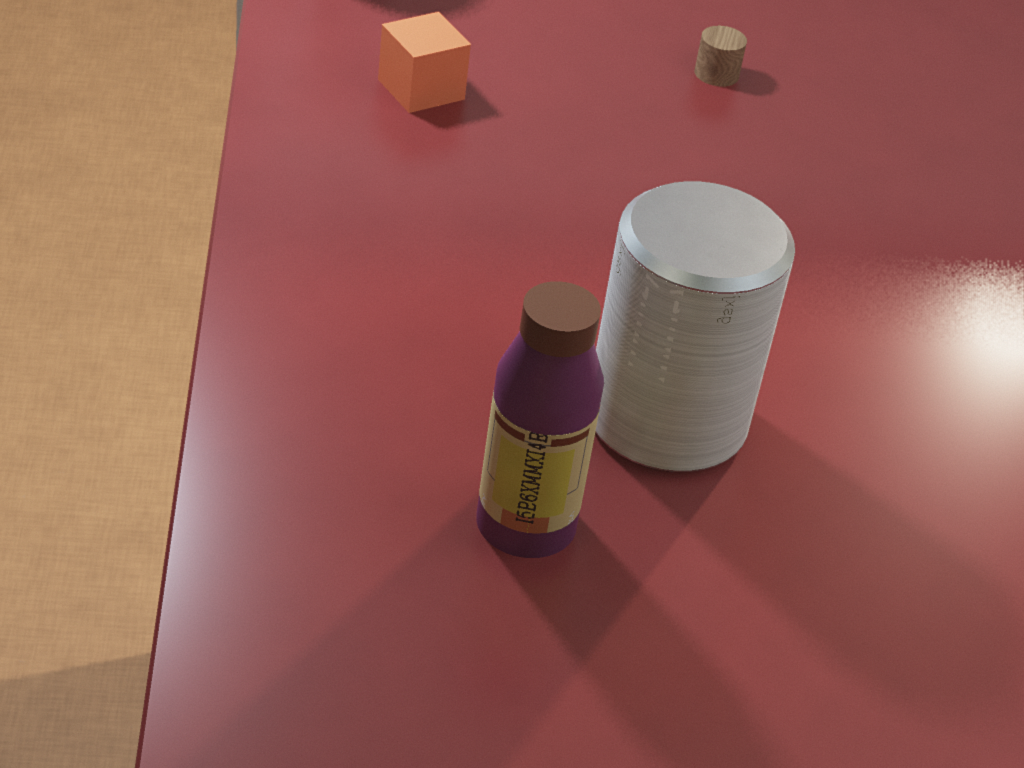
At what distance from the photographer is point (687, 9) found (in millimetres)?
1147

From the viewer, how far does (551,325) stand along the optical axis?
0.726 metres

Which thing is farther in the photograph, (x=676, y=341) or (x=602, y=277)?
(x=602, y=277)

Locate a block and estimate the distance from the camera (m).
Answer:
(423, 62), 1.015 m

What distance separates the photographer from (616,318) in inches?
31.90

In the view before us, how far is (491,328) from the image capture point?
906 mm

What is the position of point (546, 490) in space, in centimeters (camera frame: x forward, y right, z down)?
(77.1, 1.4, 4.3)

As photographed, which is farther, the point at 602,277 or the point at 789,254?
the point at 602,277

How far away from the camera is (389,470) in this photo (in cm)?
82.7

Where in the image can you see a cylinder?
(720, 56)

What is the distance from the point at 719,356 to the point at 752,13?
16.43 inches

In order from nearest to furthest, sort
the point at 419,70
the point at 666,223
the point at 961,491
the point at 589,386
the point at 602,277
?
the point at 589,386, the point at 666,223, the point at 961,491, the point at 602,277, the point at 419,70

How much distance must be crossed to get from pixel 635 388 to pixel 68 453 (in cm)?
108.0

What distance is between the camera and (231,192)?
962 millimetres

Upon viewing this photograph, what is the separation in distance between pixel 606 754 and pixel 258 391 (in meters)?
0.240

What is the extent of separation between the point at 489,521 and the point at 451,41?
334mm

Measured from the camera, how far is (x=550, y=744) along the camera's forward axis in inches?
28.61

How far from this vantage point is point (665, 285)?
2.551 ft

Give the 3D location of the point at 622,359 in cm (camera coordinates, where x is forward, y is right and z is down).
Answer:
(81.6, 4.7, -1.0)
